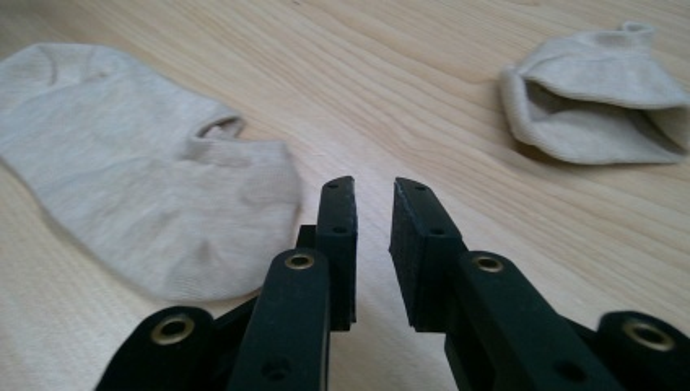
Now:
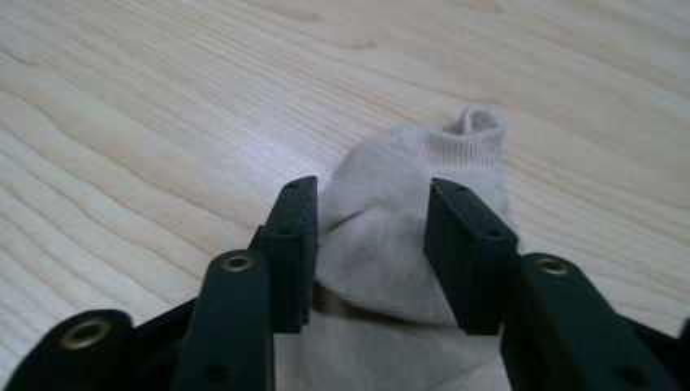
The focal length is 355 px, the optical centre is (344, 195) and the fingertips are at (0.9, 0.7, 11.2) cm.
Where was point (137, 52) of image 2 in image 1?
out of view
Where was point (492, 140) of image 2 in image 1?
[646, 37]
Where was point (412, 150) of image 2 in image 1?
[584, 44]
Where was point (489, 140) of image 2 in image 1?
[643, 37]
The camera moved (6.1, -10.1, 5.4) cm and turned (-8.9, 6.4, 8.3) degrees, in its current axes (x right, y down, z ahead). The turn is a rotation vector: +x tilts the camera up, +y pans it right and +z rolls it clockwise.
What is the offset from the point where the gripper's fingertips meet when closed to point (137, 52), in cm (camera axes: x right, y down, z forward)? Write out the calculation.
Match in image 1: out of view, so can't triangulate
Depth: about 16.0 cm
Right of the camera = (x - centre x) * depth / focal length = (137 - 344) * 16.0 / 355 = -9.3 cm
Down from the camera = (y - centre y) * depth / focal length = (52 - 195) * 16.0 / 355 = -6.4 cm
Offset = (right, down, depth) - fingertips = (-9.3, -6.4, 16.0) - (0.9, 0.7, 11.2) = (-10.2, -7.1, 4.8) cm
Between the fingers? no
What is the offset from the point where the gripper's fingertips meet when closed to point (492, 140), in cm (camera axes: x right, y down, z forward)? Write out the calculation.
Match in image 1: (646, 37)
Lens distortion: small
Corrected for the turn = (646, 37) rotated by (8.9, -6.4, -8.3) degrees = (578, -59)
Parallax in y = -59 - 140 = -199 px
Pixels from centre = -59 - 195 = -254 px
Depth = (focal length * move down - pixels from centre * move ahead) / parallax = (355 * (-10.1) - (-254) * 5.4) / (-199) = (-3585.5 - (-1371.6)) / (-199) = -2213.9 / (-199) = 11.1 cm
Right of the camera = (x - centre x) * depth / focal length = (492 - 344) * 11.1 / 355 = 4.6 cm
Down from the camera = (y - centre y) * depth / focal length = (140 - 195) * 11.1 / 355 = -1.7 cm
Offset = (right, down, depth) - fingertips = (4.6, -1.7, 11.1) - (0.9, 0.7, 11.2) = (3.7, -2.4, -0.1) cm
Between the fingers? no
